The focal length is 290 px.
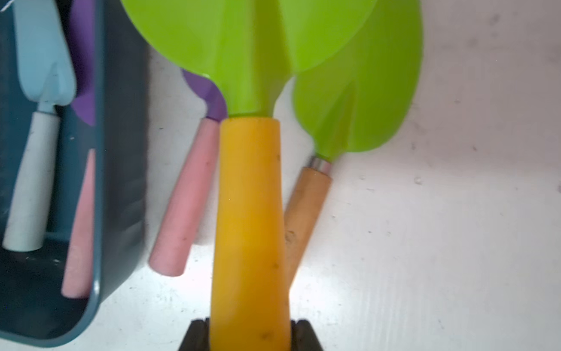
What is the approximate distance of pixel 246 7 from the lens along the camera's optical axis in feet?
0.281

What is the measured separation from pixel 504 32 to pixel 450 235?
120 mm

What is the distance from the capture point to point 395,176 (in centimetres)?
20.0

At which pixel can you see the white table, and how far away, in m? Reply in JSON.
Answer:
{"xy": [504, 229], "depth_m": 0.196}

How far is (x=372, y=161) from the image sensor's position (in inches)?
7.92

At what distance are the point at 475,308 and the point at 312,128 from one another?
154 millimetres

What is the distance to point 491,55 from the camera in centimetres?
18.6

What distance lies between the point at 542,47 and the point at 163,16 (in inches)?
8.41

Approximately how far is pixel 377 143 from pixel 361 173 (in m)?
0.021

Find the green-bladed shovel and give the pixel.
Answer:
(246,206)

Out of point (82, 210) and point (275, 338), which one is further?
point (82, 210)

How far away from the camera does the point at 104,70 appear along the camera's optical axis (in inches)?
6.21

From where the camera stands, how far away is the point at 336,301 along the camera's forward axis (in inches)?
8.44

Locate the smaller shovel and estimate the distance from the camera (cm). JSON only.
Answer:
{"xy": [362, 72], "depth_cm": 19.3}

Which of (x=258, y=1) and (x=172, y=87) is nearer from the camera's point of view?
(x=258, y=1)

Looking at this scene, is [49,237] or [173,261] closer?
[173,261]

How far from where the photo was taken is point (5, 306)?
19.4 centimetres

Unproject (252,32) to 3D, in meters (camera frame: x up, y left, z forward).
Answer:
(0.041, 0.009, 0.087)

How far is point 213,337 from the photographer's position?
0.072m

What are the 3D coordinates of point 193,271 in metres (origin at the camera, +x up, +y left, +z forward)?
(-0.071, 0.070, 0.225)
